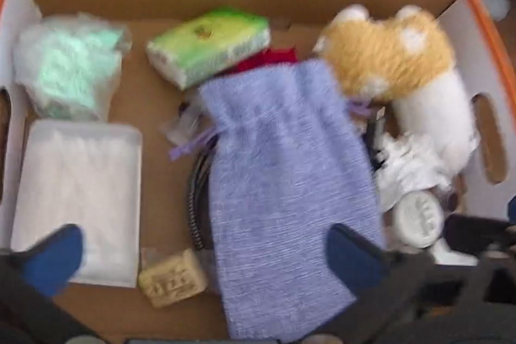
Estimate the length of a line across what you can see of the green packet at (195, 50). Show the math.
True span ≈ 7.6 cm
Endpoints: (156, 70), (264, 17)
Span in pixels = √((264 - 156)² + (70 - 17)²) = 120 px
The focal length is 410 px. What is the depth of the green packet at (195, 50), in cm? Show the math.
Depth = focal length × true span / span in pixels = 410 × 7.6 / 120 = 26.0 cm
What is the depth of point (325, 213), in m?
0.20
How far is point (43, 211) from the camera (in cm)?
18.6
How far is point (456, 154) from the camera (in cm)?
22.8
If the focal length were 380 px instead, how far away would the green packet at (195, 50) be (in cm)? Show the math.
Depth = focal length × true span / span in pixels = 380 × 7.6 / 120 = 24.1 cm
